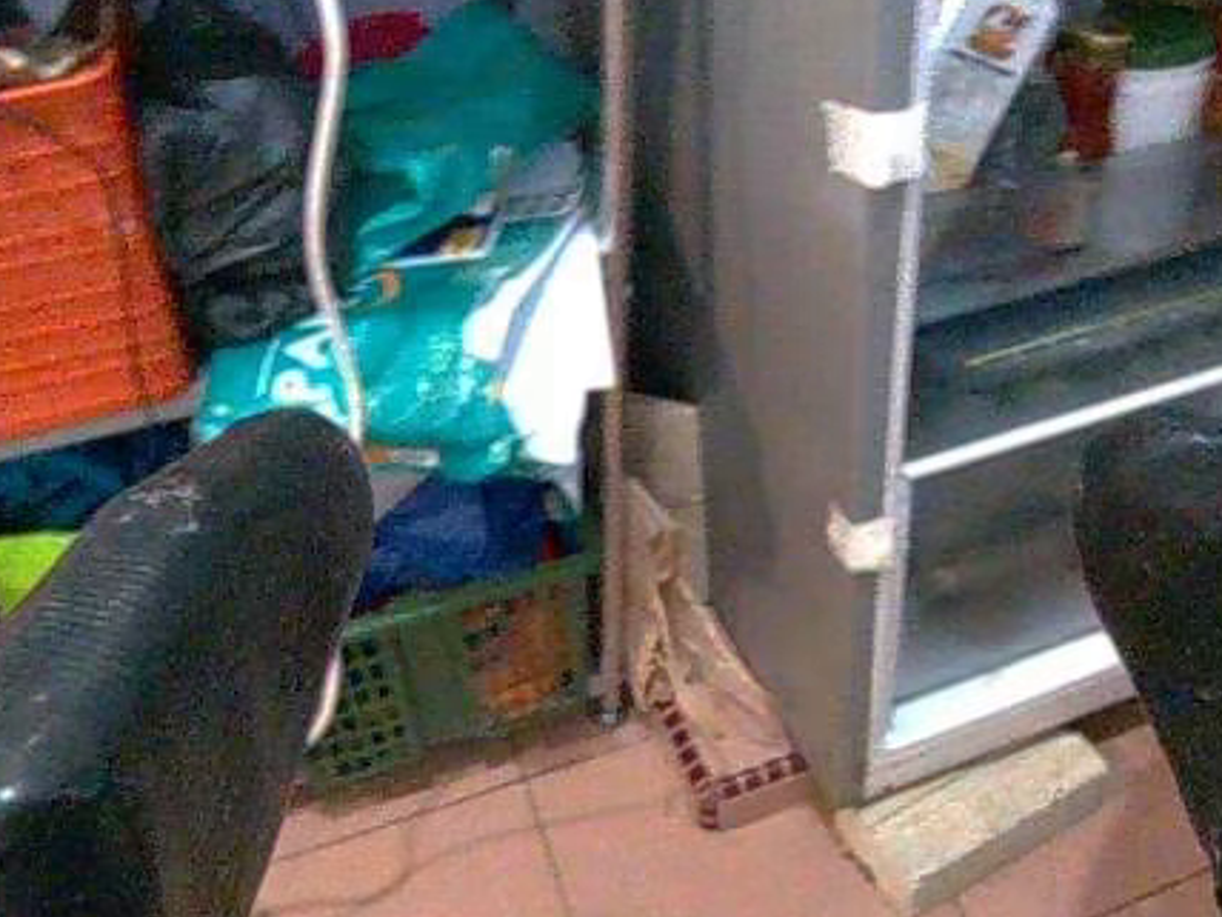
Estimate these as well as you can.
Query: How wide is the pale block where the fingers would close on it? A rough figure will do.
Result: 0.08m
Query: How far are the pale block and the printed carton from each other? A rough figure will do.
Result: 0.57m
